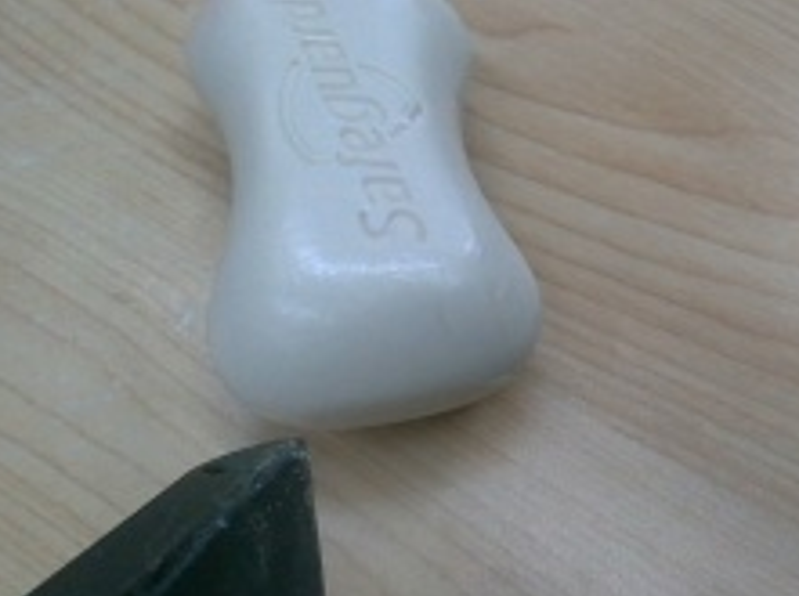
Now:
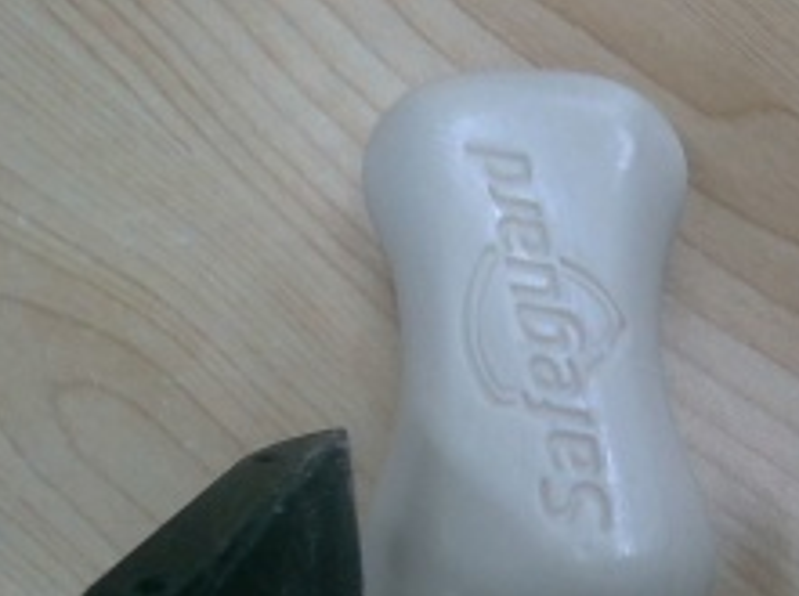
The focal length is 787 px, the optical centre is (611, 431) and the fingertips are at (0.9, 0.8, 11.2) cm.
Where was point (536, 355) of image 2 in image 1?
[344, 129]
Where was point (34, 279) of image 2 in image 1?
out of view
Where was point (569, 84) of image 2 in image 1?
out of view
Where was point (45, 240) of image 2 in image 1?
out of view
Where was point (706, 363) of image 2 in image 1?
[523, 204]
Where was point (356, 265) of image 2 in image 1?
[192, 166]
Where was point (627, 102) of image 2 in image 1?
out of view
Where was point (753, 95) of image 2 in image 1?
[528, 20]
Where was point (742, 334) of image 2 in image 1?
[551, 181]
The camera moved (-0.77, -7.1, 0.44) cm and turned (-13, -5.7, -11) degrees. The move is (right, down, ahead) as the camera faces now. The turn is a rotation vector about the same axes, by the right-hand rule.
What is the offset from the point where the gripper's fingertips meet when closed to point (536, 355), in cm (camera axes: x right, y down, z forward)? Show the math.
Match in image 1: (344, 129)
Lens distortion: small
With the camera's turn undone = (344, 129) rotated by (13, 5.7, 11) degrees = (486, -132)
Parallax in y = -132 - 355 = -487 px
Pixels from centre = -132 - 431 = -563 px
Depth = (focal length * move down - pixels from centre * move ahead) / parallax = (787 * (-7.1) - (-563) * 0.44) / (-487) = (-5587.7 - (-247.72)) / (-487) = -5339.98 / (-487) = 11.0 cm
Right of the camera = (x - centre x) * depth / focal length = (536 - 611) * 11.0 / 787 = -1.0 cm
Down from the camera = (y - centre y) * depth / focal length = (355 - 431) * 11.0 / 787 = -1.1 cm
Offset = (right, down, depth) - fingertips = (-1.0, -1.1, 11.0) - (0.9, 0.8, 11.2) = (-1.9, -1.9, -0.2) cm
Between the fingers? no
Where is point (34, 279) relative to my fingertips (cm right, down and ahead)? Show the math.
Match in image 1: out of view, so can't triangulate
Estimated depth ≈ 13.4 cm
Right of the camera = (x - centre x) * depth / focal length = (34 - 611) * 13.4 / 787 = -9.8 cm
Down from the camera = (y - centre y) * depth / focal length = (279 - 431) * 13.4 / 787 = -2.6 cm
Offset = (right, down, depth) - fingertips = (-9.8, -2.6, 13.4) - (0.9, 0.8, 11.2) = (-10.7, -3.4, 2.2) cm
Between the fingers? no
